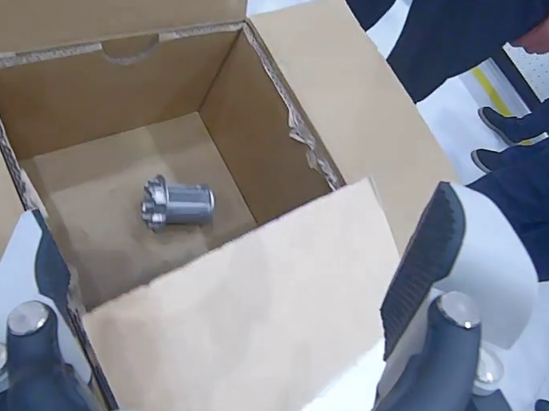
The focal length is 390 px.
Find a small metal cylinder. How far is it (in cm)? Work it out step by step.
Location: (165, 202)
Edge pixels: (142, 203), (214, 203)
Span in pixels = 214 − 142 = 72 px
Real span ≈ 7.0 cm
Depth = focal length × real span / span in pixels = 390 × 7.0 / 72 = 37.9 cm
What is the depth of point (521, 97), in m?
1.99
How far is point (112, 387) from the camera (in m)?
0.19
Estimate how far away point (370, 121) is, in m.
0.35
